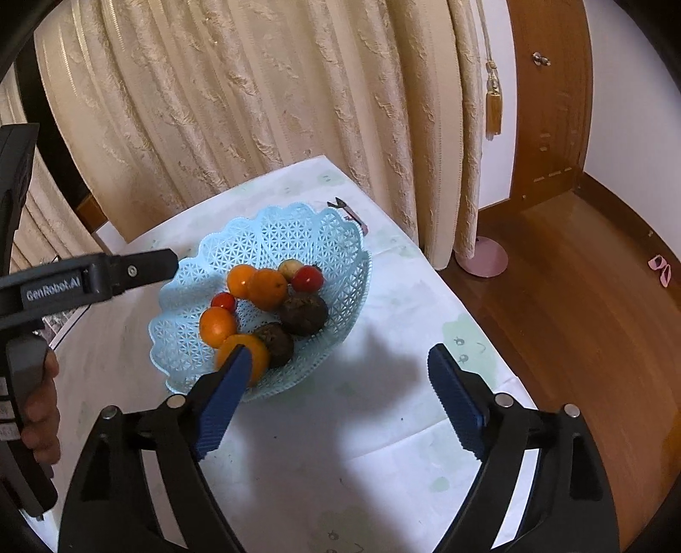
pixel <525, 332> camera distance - 85.3 centimetres
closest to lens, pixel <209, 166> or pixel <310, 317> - Pixel <310, 317>
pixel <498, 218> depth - 122.9 centimetres
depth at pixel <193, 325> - 23.5 centimetres
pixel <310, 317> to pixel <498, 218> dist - 142.0 centimetres
